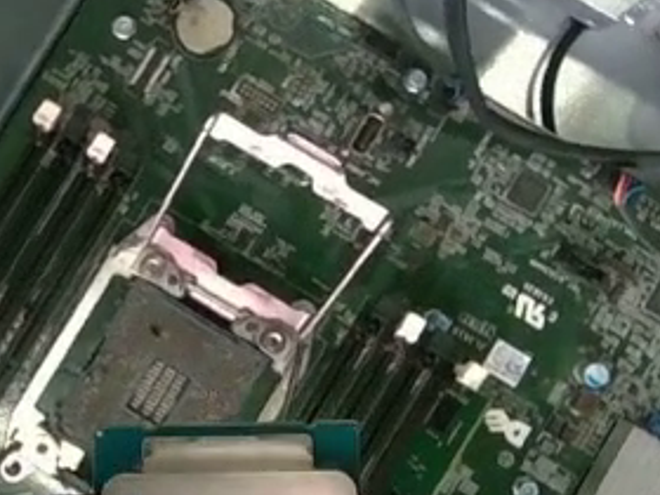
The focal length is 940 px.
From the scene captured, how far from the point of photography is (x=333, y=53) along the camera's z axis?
1.050 feet

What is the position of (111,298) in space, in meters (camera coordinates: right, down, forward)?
(-0.073, 0.017, 0.308)

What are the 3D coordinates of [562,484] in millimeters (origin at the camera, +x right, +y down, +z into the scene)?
(75, 78, 332)

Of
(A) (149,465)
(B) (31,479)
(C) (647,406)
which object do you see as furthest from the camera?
(C) (647,406)

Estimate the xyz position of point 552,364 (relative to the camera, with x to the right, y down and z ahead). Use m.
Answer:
(0.072, 0.038, 0.331)

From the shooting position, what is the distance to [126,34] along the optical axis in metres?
0.309

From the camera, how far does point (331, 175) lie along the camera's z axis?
0.274m

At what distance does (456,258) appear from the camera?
12.84 inches

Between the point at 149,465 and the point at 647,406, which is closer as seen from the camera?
the point at 149,465

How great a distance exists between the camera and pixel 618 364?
0.334m

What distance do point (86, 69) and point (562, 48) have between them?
164mm

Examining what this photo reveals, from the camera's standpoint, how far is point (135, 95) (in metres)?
0.310

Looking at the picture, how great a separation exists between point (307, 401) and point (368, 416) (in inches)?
0.79

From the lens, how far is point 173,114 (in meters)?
0.312

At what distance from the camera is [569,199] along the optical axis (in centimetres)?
33.2

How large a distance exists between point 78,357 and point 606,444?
0.578 ft

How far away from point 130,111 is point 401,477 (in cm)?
14.9

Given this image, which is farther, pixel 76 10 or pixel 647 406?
pixel 647 406

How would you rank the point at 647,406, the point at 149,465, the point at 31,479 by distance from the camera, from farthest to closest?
the point at 647,406
the point at 31,479
the point at 149,465

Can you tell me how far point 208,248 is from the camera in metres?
0.314

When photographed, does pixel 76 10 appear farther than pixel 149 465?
Yes

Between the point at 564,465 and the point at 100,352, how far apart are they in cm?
15.8
